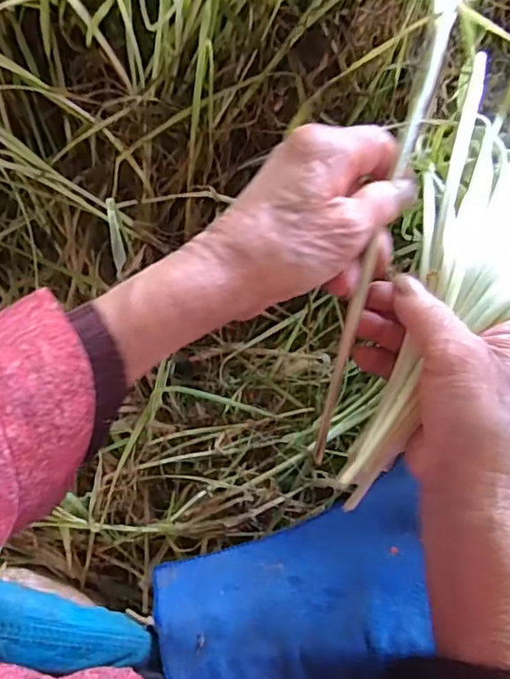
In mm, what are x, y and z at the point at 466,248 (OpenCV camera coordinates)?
(103, -44, 281)

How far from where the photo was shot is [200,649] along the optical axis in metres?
0.323

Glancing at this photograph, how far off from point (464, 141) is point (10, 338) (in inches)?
9.22

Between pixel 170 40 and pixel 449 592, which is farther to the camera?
pixel 170 40

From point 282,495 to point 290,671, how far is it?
22.9cm

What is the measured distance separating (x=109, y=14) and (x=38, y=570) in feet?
1.497

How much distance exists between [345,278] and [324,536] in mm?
252

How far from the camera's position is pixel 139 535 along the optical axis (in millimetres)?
515

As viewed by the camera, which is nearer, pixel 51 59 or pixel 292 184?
pixel 292 184

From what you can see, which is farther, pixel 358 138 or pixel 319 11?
pixel 319 11

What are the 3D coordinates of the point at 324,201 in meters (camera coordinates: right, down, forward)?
(0.029, -0.057, 0.243)

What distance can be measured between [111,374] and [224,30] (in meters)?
0.320

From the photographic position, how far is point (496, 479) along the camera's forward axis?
23.4cm

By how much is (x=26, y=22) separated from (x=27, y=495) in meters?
0.372

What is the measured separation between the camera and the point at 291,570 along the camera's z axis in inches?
16.37

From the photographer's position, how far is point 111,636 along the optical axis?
1.191ft

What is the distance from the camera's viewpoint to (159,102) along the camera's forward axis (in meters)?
0.456

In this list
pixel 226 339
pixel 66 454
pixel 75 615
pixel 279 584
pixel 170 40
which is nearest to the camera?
pixel 66 454

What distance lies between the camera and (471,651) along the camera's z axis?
23.7 centimetres

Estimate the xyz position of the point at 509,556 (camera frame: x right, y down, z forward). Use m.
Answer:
(0.104, 0.089, 0.231)

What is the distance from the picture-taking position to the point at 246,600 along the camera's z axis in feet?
1.252

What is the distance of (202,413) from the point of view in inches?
20.68

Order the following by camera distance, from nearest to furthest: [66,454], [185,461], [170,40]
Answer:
[66,454]
[170,40]
[185,461]
